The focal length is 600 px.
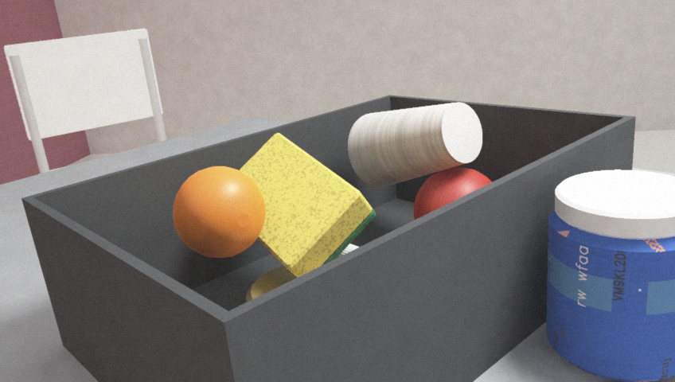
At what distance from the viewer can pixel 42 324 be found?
0.494 meters

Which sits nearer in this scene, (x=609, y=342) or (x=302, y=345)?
(x=302, y=345)

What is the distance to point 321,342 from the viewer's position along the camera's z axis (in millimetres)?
274

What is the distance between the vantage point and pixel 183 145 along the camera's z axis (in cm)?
104.9

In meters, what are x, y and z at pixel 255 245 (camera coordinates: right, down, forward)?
(-0.076, 0.051, 0.560)

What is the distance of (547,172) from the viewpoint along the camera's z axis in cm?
39.0

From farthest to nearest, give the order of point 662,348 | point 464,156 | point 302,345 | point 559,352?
point 464,156
point 559,352
point 662,348
point 302,345

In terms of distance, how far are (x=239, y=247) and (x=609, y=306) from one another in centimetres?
23.2

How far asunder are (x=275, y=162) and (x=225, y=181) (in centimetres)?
7.8

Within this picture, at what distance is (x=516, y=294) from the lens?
0.392 meters

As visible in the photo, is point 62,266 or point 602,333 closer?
point 602,333

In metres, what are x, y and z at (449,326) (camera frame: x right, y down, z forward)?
(0.064, 0.077, 0.344)

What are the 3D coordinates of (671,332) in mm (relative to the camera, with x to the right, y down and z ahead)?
(189, 80, 341)

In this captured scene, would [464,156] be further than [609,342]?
Yes

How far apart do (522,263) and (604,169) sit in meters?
0.117

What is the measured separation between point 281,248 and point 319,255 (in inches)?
1.07

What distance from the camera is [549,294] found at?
0.384m

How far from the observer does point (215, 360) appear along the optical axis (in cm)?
25.2

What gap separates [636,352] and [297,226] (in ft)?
0.740

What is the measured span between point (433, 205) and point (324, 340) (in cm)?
24.7

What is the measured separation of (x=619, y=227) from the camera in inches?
12.91

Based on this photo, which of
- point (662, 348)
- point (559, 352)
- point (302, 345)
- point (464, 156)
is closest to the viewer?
point (302, 345)

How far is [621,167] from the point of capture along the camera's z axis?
18.47 inches
